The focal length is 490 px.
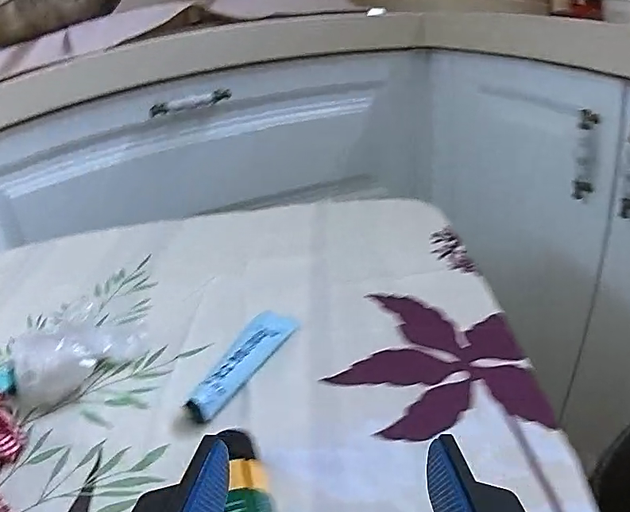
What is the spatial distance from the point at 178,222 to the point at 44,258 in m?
0.14

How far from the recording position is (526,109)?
0.64m

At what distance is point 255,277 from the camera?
0.34 metres

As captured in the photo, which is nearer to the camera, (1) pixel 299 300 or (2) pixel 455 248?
(1) pixel 299 300

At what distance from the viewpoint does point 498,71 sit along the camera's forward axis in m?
0.67

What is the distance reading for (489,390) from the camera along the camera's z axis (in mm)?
216

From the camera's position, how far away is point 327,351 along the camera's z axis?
0.26 meters

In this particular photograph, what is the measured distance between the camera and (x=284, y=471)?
0.19m

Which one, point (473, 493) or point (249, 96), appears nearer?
point (473, 493)

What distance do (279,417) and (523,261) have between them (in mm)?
623

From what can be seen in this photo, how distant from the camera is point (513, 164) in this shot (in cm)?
69.5

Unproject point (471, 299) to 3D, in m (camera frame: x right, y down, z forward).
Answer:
(0.095, 0.025, 0.287)

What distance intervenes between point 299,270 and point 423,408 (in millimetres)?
154

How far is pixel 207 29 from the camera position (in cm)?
64.8

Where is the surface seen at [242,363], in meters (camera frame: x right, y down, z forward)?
(-0.036, 0.052, 0.236)

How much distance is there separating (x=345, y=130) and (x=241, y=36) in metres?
0.24

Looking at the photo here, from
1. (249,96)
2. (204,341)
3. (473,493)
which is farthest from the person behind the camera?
(249,96)

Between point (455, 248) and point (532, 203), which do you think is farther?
point (532, 203)

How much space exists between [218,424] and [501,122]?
0.65 metres

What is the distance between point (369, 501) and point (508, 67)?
65.9 centimetres

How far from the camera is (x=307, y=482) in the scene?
18.2 centimetres

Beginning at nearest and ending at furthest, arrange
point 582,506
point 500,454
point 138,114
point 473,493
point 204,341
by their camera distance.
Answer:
point 473,493, point 582,506, point 500,454, point 204,341, point 138,114

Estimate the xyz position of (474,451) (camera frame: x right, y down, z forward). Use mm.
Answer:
(67, 80, 185)
